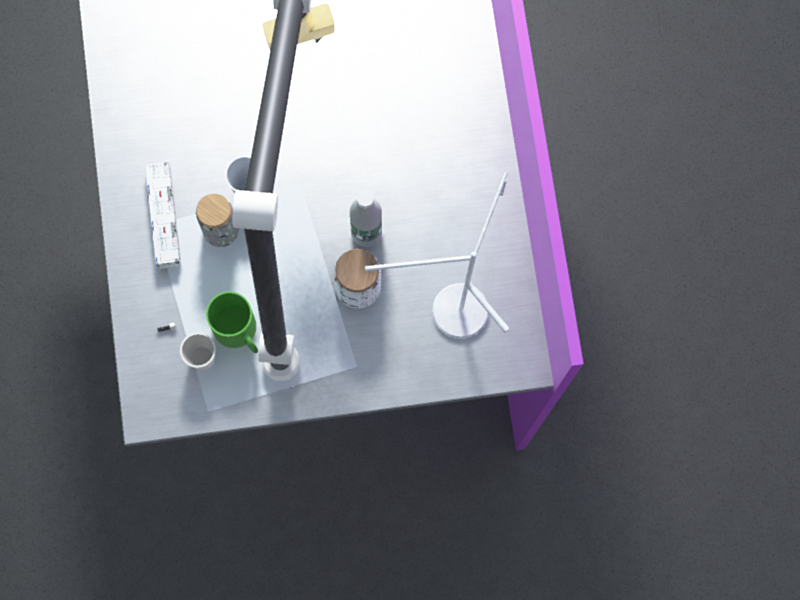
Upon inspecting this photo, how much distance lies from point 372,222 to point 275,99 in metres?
0.573

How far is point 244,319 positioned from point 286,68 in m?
0.720

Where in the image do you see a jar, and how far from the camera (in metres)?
[216, 220], 2.902 metres

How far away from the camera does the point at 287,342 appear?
9.277ft

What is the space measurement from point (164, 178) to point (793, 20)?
6.130 ft

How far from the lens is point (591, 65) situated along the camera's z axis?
404.9 centimetres

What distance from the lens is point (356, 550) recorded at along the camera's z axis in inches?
148.51

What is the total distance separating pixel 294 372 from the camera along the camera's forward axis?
2.957m

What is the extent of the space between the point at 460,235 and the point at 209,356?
0.532 m

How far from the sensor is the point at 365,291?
114.22 inches

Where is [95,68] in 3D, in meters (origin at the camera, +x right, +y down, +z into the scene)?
(-0.598, -0.455, 3.117)

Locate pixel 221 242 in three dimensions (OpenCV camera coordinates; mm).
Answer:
(-338, -109, 3001)

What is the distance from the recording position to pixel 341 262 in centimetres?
289.6

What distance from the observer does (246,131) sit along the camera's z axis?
121.73 inches

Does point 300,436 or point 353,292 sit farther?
point 300,436

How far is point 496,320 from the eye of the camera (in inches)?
108.90

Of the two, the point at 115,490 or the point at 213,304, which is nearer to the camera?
the point at 213,304

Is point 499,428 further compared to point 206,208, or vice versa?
point 499,428
